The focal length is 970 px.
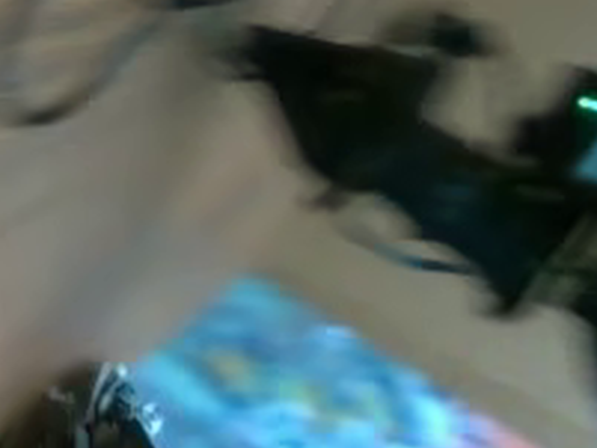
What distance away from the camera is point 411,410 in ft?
3.75

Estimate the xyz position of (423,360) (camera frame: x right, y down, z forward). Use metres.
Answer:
(0.125, 0.143, 1.105)

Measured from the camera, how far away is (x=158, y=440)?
1.25 m

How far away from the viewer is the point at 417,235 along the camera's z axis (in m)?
0.56

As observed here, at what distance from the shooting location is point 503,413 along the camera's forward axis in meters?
1.10

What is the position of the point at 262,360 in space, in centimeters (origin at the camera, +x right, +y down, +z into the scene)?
(-4.8, 15.9, 117.9)

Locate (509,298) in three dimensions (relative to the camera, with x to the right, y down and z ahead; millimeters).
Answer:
(106, 37, 549)

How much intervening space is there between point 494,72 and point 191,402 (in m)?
0.55

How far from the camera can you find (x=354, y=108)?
0.52 m

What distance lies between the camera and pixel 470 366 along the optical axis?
1.09 m

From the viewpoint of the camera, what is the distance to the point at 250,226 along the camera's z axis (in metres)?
0.94

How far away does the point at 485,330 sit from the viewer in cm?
107.6

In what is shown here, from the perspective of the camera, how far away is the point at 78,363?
677 millimetres
